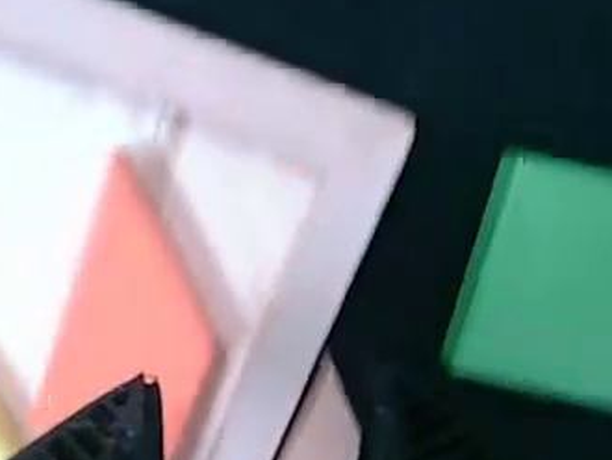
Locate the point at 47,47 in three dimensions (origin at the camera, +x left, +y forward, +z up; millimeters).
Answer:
(40, 130, 28)

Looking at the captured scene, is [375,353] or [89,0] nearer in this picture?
[89,0]

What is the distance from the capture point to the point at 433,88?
14.0 centimetres

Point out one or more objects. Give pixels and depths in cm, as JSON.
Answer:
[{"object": "green square", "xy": [588, 279], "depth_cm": 14.0}]

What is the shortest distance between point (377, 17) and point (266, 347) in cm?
5.6

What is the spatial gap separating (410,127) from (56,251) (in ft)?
0.202

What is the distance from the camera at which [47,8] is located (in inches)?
5.08

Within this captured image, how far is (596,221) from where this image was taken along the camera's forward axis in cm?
13.8

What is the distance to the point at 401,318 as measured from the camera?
14.9 cm

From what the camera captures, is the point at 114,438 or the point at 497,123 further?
the point at 497,123

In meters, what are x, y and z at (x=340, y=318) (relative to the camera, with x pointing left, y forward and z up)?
(-0.006, 0.148, -0.015)

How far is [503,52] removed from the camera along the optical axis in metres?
0.139

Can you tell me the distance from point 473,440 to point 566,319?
0.038 m

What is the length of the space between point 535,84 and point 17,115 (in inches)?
3.26

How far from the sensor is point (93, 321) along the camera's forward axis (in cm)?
14.2

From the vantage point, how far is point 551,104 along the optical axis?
0.142 metres

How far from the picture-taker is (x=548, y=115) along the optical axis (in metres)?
0.143
